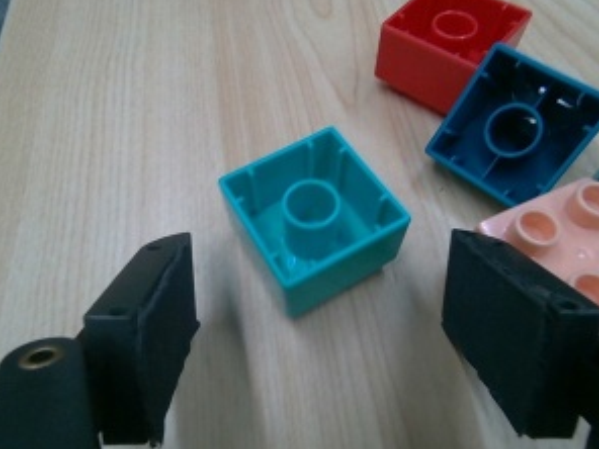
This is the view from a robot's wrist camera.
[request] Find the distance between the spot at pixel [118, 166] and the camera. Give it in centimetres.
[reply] approximately 13.3 cm
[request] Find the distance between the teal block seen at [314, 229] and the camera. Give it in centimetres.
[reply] approximately 9.5 cm
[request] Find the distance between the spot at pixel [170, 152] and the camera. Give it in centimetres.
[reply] approximately 13.5 cm
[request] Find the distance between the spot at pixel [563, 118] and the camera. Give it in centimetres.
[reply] approximately 10.8 cm
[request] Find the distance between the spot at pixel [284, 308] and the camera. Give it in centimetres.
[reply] approximately 10.8 cm
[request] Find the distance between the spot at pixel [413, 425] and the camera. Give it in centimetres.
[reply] approximately 9.5 cm
